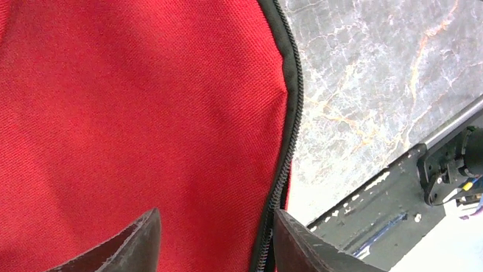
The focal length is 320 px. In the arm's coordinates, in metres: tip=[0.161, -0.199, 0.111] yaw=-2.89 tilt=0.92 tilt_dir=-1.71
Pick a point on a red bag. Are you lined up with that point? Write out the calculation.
Red bag: pixel (97, 110)
Where the gripper would land if it went straight down: (165, 199)
Error right in the image ≈ -0.043 m
Error up in the image ≈ 0.058 m
Image right, in the arm's axes = (cos(yaw), sin(yaw)) = (cos(-2.89), sin(-2.89)) = (-0.969, -0.249)
Image up, in the arm's axes = (-sin(yaw), cos(yaw)) = (0.249, -0.969)
Move = error right × image right + error up × image up = -0.043 × (-0.969, -0.249) + 0.058 × (0.249, -0.969) = (0.056, -0.045) m
New position = tip + move = (0.161, -0.199) + (0.056, -0.045) = (0.217, -0.244) m
Length of the move = √(0.056² + (-0.045)²) = 0.072 m
Lined up (within 0.02 m)? 0.072 ≥ 0.02, so no
